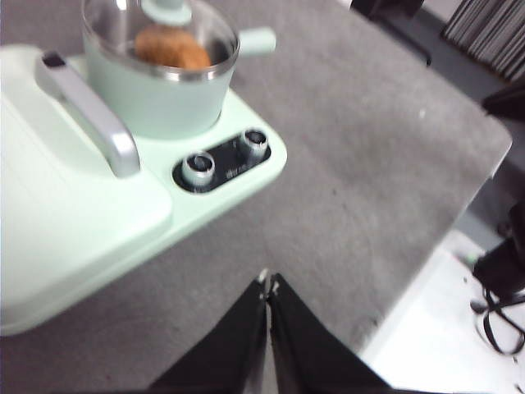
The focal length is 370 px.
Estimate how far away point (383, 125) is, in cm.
67.6
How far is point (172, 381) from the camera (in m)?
0.069
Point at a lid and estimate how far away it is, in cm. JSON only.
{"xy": [216, 33], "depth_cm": 41.9}
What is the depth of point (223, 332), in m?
0.086
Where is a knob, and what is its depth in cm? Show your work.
Position in the image: (198, 164)
Opposite edges: (198, 152), (198, 187)
Size in the image = 187 - 152 = 35 px
True size ~ 3.8 cm
Depth = focal length * true size / size in the image = 370 * 3.8 / 35 = 40.2 cm
